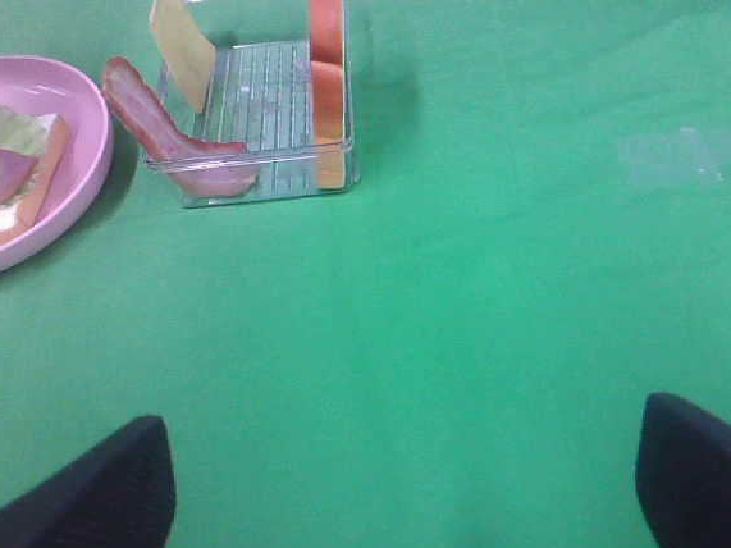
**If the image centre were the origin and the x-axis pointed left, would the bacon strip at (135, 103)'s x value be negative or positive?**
positive

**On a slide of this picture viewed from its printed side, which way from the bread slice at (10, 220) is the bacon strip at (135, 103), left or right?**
right

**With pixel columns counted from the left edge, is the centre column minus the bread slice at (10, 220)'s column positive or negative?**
positive

